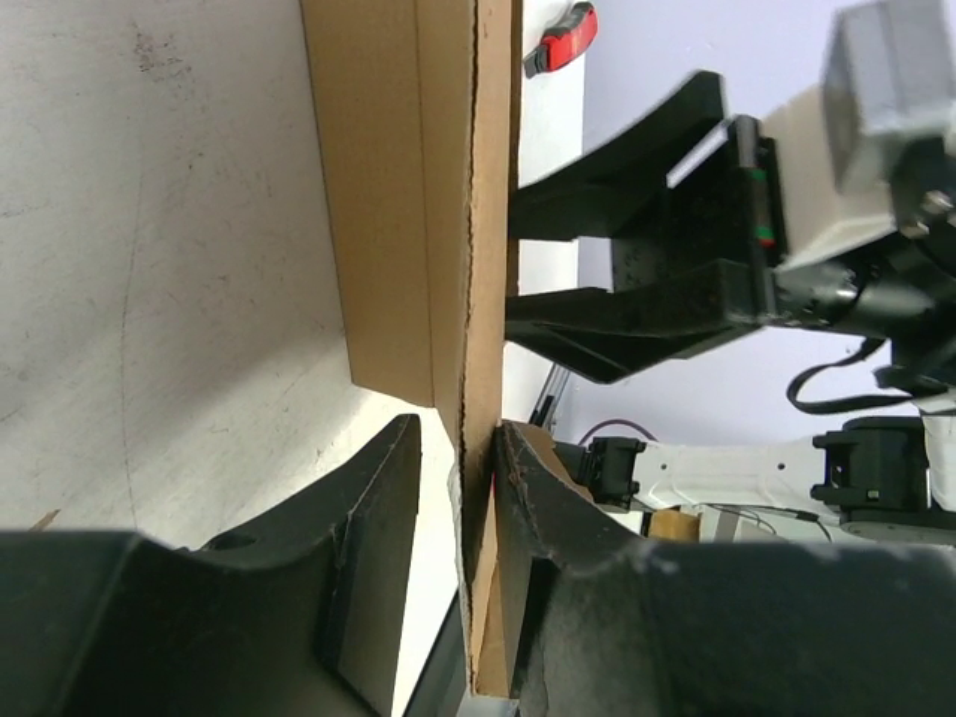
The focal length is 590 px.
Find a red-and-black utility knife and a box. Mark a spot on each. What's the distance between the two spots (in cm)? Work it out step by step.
Red-and-black utility knife: pixel (565, 41), depth: about 52.0 cm
Box: pixel (413, 75), depth: about 20.0 cm
Gap across the image: about 21.6 cm
Depth gap = 52.0 - 20.0 = 32.0 cm
Total distance = sqrt(gap across the image^2 + depth gap^2) = sqrt(21.6^2 + 32.0^2) = 38.6 cm
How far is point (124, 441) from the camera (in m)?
0.171
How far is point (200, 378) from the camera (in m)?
0.196
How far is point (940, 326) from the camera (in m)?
0.241
